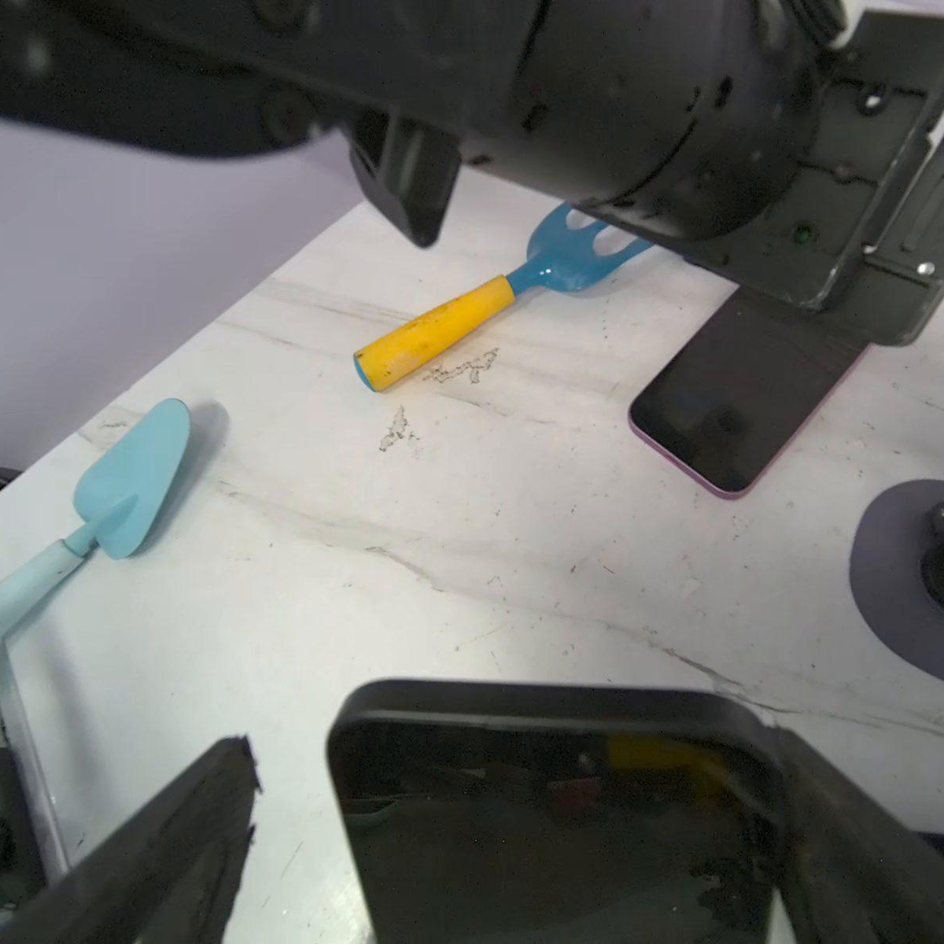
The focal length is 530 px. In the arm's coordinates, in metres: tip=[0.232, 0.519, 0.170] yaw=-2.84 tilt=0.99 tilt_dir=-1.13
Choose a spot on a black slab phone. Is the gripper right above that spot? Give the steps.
Black slab phone: pixel (553, 833)
Where the gripper would land: (501, 763)
Offset right in the image ≈ 0.010 m
Offset up in the image ≈ -0.009 m
Image right, in the arm's axes = (cos(yaw), sin(yaw)) = (cos(-2.84), sin(-2.84)) = (-0.955, -0.297)
Image up, in the arm's axes = (-sin(yaw), cos(yaw)) = (0.297, -0.955)
Move = offset right * image right + offset up * image up = 0.010 * (-0.955, -0.297) + (-0.009) * (0.297, -0.955) = (-0.012, 0.006) m
New position = tip + move = (0.232, 0.519) + (-0.012, 0.006) = (0.220, 0.525) m
Distance to move = sqrt((-0.012)^2 + 0.006^2) = 0.013 m
Lined up (within 0.02 m)? 0.013 < 0.02, so yes
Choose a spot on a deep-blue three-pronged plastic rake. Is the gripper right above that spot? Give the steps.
Deep-blue three-pronged plastic rake: pixel (446, 323)
Where the gripper would land: (501, 763)
Offset right in the image ≈ -0.058 m
Offset up in the image ≈ 0.215 m
Image right, in the arm's axes = (cos(yaw), sin(yaw)) = (cos(-2.84), sin(-2.84)) = (-0.955, -0.297)
Image up, in the arm's axes = (-sin(yaw), cos(yaw)) = (0.297, -0.955)
Move = offset right * image right + offset up * image up = -0.058 * (-0.955, -0.297) + 0.215 * (0.297, -0.955) = (0.119, -0.188) m
New position = tip + move = (0.232, 0.519) + (0.119, -0.188) = (0.351, 0.331) m
Distance to move = sqrt(0.119^2 + (-0.188)^2) = 0.222 m
Lined up (within 0.02 m)? 0.222 >= 0.02, so no
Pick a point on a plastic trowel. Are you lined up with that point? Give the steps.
Plastic trowel: pixel (83, 538)
Where the gripper would land: (501, 763)
Offset right in the image ≈ -0.272 m
Offset up in the image ≈ 0.109 m
Image right, in the arm's axes = (cos(yaw), sin(yaw)) = (cos(-2.84), sin(-2.84)) = (-0.955, -0.297)
Image up, in the arm's axes = (-sin(yaw), cos(yaw)) = (0.297, -0.955)
Move = offset right * image right + offset up * image up = -0.272 * (-0.955, -0.297) + 0.109 * (0.297, -0.955) = (0.292, -0.023) m
New position = tip + move = (0.232, 0.519) + (0.292, -0.023) = (0.524, 0.496) m
Distance to move = sqrt(0.292^2 + (-0.023)^2) = 0.293 m
Lined up (within 0.02 m)? 0.293 >= 0.02, so no
